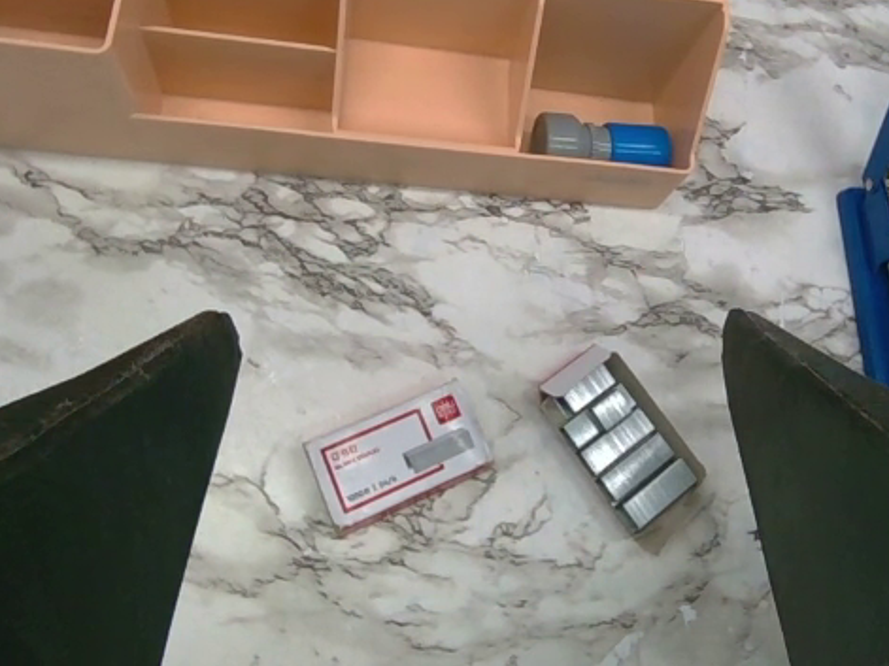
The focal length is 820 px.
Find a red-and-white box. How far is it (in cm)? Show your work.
Position in the image: (406, 451)
Edges: (322, 489), (475, 426)
Size in the image = sqrt((475 - 322)^2 + (489 - 426)^2) = 165 px
Physical size ≈ 6.5 cm
Distance from the camera = focal length * physical size / size in the image = 820 * 6.5 / 165 = 32.3 cm
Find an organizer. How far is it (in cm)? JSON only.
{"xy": [295, 65], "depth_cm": 34.9}
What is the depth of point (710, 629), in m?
0.342
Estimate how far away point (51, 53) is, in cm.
29.2
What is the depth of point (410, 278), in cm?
37.2
